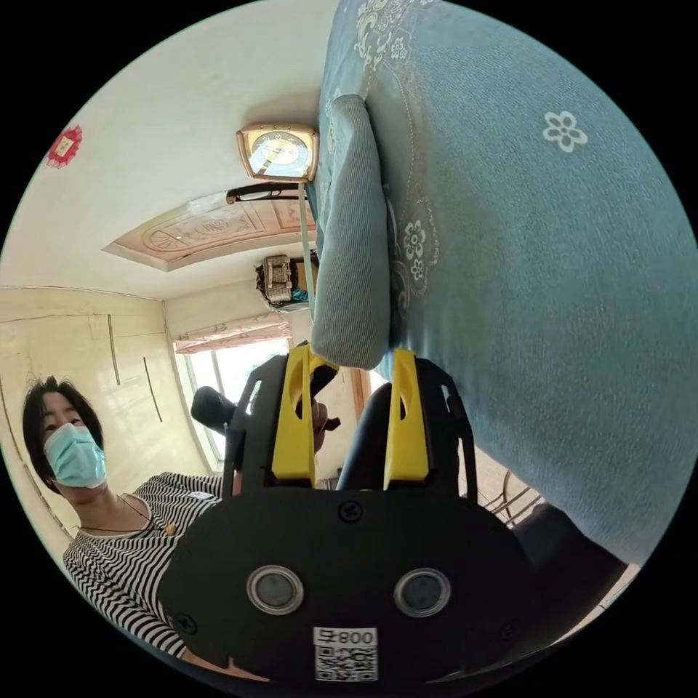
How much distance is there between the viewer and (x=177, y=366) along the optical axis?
3065 mm

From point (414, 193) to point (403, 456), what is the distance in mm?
199

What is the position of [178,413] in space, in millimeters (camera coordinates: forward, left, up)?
(3024, 3293, -1133)

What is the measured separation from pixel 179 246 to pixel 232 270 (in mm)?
957

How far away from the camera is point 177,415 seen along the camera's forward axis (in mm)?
2970

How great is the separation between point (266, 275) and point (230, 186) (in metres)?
1.406

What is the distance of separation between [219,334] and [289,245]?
6.567ft

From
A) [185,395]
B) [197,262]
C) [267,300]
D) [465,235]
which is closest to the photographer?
[465,235]

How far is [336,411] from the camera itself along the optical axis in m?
3.657

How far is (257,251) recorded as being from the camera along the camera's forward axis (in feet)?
6.707

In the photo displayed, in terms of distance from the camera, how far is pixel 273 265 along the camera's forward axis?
89.08 inches

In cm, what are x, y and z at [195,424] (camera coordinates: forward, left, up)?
(331.3, 313.2, -143.1)

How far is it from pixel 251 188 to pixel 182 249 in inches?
52.17

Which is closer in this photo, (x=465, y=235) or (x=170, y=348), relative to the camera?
(x=465, y=235)

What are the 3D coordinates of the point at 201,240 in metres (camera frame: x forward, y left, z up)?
(1.568, 1.517, 1.166)

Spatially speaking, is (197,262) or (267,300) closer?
(197,262)

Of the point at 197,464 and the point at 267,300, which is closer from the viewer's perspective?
the point at 267,300

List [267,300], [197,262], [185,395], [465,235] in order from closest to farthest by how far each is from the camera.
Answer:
[465,235], [197,262], [267,300], [185,395]

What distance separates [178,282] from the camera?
2.234 metres

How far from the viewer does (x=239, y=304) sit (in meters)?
3.022

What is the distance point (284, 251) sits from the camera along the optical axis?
2.222 metres

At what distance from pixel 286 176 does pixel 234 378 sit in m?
3.431

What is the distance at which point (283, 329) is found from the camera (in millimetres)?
3194
